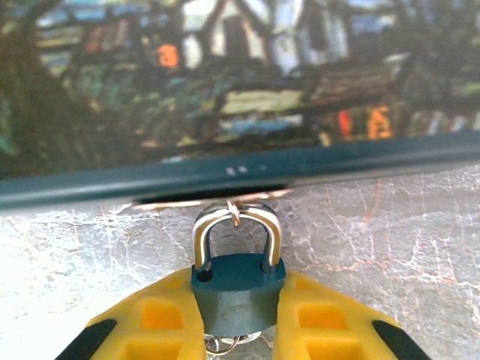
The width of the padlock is 26 mm.
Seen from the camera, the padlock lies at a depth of 75 mm.
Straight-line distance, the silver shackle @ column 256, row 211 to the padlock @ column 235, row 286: 20 mm.
